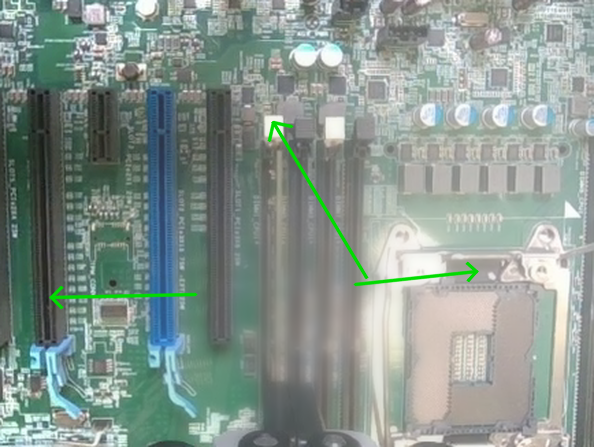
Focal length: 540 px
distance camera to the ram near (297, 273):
0.20 meters
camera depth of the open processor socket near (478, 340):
0.22 meters
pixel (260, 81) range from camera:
0.20 meters
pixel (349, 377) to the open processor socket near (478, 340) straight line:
0.05 meters
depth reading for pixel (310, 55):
0.19 meters
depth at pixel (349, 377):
0.21 meters
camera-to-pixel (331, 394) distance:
0.21 meters
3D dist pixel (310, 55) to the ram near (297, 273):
0.08 meters
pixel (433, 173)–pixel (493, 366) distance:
0.08 meters
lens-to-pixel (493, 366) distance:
0.22 meters
